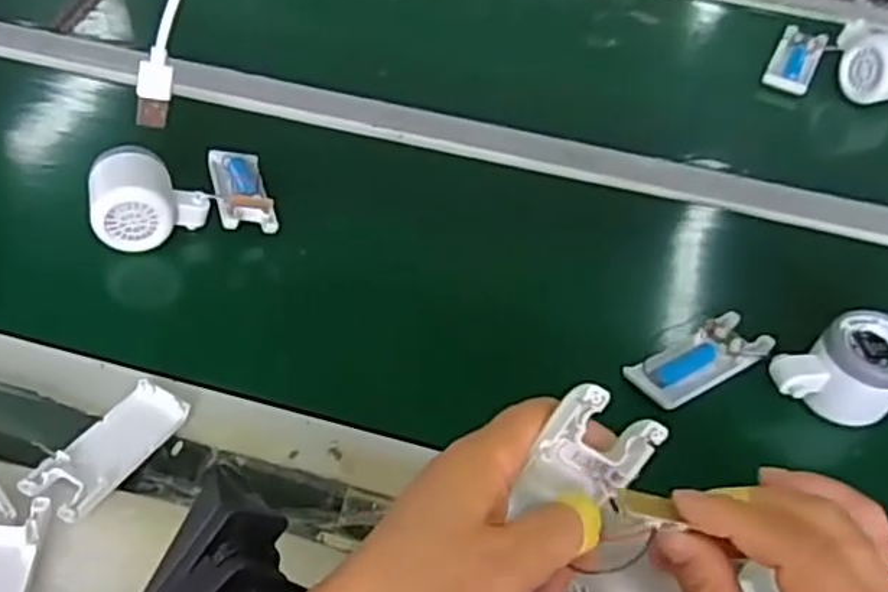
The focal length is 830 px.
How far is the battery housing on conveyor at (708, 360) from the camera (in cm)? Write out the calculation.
Edge pixels: (650, 401), (769, 335)
True size ~ 9.1 cm
Size in the image = sqrt((769 - 650)**2 + (401 - 335)**2) = 136 px
Distance = focal length * true size / size in the image = 830 * 9.1 / 136 = 55.5 cm
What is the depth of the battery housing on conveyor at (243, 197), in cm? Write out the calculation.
Edge pixels: (210, 150), (275, 234)
True size ~ 8.2 cm
Size in the image = sqrt((275 - 210)**2 + (234 - 150)**2) = 106 px
Distance = focal length * true size / size in the image = 830 * 8.2 / 106 = 64.2 cm
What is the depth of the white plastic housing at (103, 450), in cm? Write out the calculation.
Edge pixels: (35, 500), (165, 389)
True size ~ 10.0 cm
Size in the image = sqrt((165 - 35)**2 + (500 - 389)**2) = 171 px
Distance = focal length * true size / size in the image = 830 * 10.0 / 171 = 48.5 cm
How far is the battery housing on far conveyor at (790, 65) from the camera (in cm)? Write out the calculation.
Edge pixels: (809, 33), (781, 93)
True size ~ 6.4 cm
Size in the image = sqrt((809 - 781)**2 + (93 - 33)**2) = 66 px
Distance = focal length * true size / size in the image = 830 * 6.4 / 66 = 80.5 cm
